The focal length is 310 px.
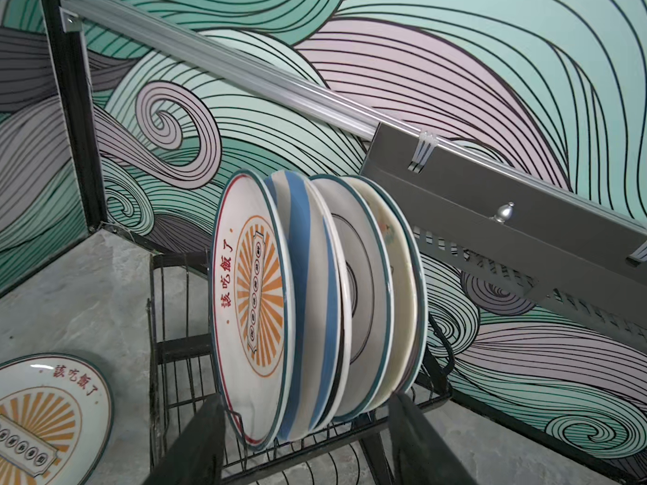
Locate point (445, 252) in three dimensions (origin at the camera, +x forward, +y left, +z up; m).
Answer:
(0.318, -0.119, -0.009)

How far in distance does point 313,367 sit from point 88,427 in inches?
15.22

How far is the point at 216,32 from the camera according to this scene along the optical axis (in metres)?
0.406

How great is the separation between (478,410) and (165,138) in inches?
29.37

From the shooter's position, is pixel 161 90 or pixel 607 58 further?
pixel 161 90

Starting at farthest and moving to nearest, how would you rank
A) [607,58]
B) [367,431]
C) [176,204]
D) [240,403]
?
1. [176,204]
2. [607,58]
3. [240,403]
4. [367,431]

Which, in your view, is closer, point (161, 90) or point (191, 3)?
point (191, 3)

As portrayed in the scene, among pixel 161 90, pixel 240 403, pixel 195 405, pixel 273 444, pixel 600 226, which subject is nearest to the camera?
pixel 273 444

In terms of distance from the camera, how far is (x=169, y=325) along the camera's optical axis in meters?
0.530

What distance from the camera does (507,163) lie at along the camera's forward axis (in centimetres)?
40.9

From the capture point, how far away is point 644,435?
596 millimetres

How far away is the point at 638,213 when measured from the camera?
0.402 meters

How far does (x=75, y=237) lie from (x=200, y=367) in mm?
412

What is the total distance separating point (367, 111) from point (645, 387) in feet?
1.995

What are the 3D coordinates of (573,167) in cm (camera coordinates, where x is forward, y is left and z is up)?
(39.2, -29.9, 8.6)

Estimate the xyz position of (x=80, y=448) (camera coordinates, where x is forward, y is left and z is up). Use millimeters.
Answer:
(378, 301, -238)

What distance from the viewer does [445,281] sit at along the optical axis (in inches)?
21.13

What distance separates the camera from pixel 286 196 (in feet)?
0.771

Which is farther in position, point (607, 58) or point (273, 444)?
point (607, 58)

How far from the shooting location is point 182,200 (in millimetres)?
587

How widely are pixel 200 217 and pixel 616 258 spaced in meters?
0.628

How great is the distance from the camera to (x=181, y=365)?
471 mm

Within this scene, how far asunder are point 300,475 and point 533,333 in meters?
0.422
